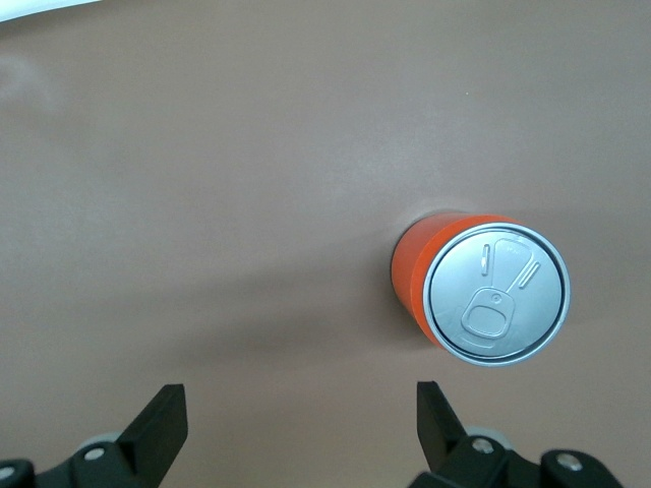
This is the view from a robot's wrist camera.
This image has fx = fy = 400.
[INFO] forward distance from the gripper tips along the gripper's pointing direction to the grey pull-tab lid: 0.28 m
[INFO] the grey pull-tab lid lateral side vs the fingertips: Right
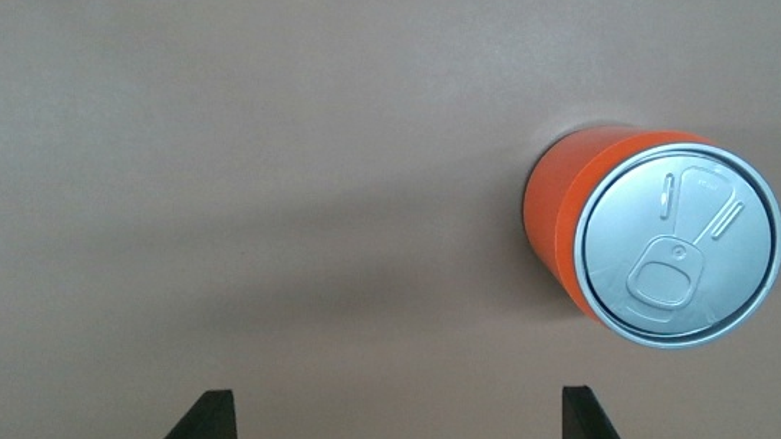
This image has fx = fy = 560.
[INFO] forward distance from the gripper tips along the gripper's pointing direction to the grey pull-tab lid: 0.27 m
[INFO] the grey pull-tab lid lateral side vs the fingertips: Right
